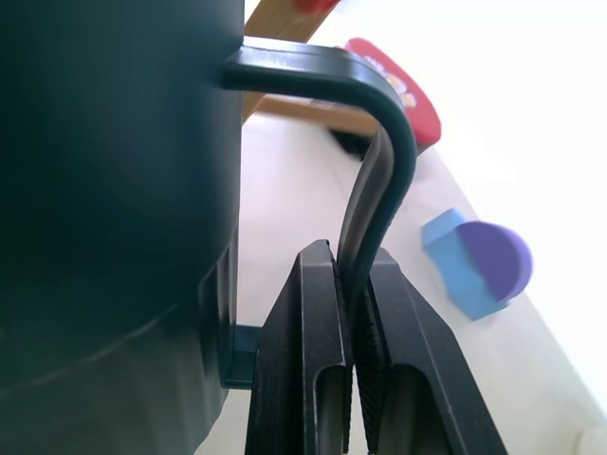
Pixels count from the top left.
Q: For pixel (498, 255) and pixel (195, 312), whose distance to the camera is larger?
A: Pixel (498, 255).
Q: For pixel (398, 193) and pixel (417, 118), whose distance to the camera is larger?
A: Pixel (417, 118).
Q: For pixel (219, 334) and pixel (73, 108), whose distance to the camera is larger?
A: Pixel (219, 334).
Q: Can you tell how far pixel (303, 336) is from the camera?
A: About 6.0 centimeters.
Q: how far is it pixel (73, 108) to pixel (303, 336)
A: About 4.8 centimeters.
